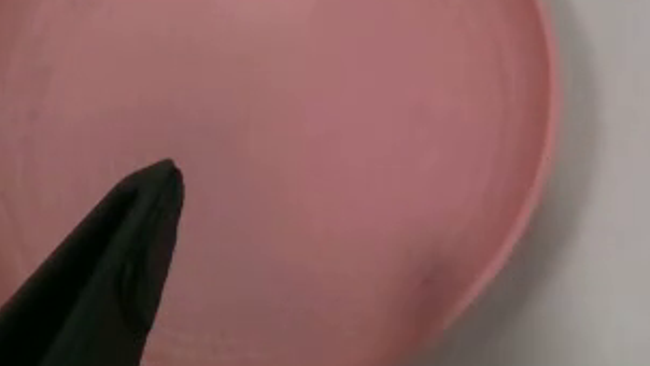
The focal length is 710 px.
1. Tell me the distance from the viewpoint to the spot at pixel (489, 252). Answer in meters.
0.165
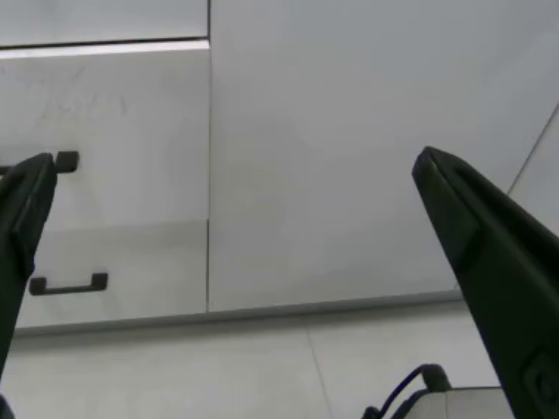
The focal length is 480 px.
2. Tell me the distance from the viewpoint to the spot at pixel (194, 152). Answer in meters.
0.501
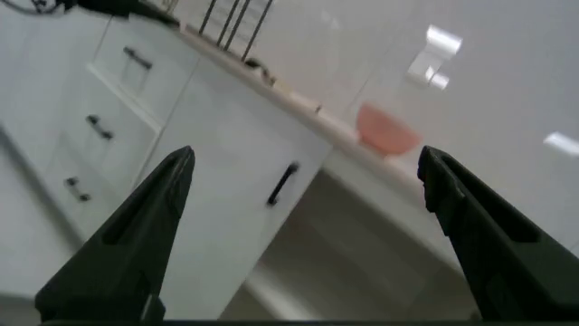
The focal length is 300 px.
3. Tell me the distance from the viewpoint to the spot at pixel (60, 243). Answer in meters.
0.908
